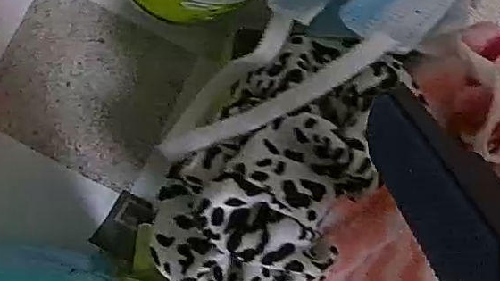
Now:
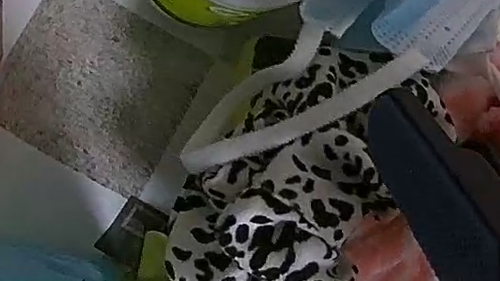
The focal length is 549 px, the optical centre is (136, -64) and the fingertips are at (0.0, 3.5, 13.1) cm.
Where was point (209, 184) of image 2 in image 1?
[186, 170]
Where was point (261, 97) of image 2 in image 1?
[238, 87]
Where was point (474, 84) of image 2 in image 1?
[449, 65]
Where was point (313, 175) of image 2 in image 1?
[285, 158]
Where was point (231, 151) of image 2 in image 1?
[205, 138]
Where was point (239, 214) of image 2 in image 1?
[213, 197]
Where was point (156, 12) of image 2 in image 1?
[139, 13]
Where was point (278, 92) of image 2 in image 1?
[252, 81]
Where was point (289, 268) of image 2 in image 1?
[264, 249]
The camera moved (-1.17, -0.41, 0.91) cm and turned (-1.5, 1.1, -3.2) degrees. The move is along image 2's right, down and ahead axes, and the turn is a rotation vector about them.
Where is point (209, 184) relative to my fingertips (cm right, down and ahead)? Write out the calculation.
Same point in image 1: (186, 170)
Lens distortion: large, but it has little effect on this depth
With the camera's turn undone = (186, 170) rotated by (1.5, -1.1, 3.2) degrees = (162, 155)
Parallax in x = 162 - 209 = -47 px
Pixels from centre = 162 - 136 = 26 px
Depth = (focal length * move right - pixels from centre * move ahead) / parallax = (549 * (-1.17) - 26 * 0.91) / (-47) = (-642.33 - 23.66) / (-47) = -665.99 / (-47) = 14.2 cm
Right of the camera ~ 2.0 cm
Down from the camera ~ 7.0 cm
Offset = (right, down, depth) - fingertips = (2.0, 7.0, 14.2) - (0.0, 3.5, 13.1) = (2.0, 3.5, 1.1) cm
If I closed now, would that point be between the fingertips? no
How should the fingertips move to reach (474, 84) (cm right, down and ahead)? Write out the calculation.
Same point in image 1: (449, 65)
Lens distortion: too large to triangulate
Estimated depth ~ 14.0 cm
Right of the camera ~ 10.3 cm
Down from the camera ~ 4.5 cm
Offset = (right, down, depth) - fingertips = (10.3, 4.5, 14.0) - (0.0, 3.5, 13.1) = (10.3, 1.0, 0.9) cm
If I closed now, would that point be between the fingertips? no
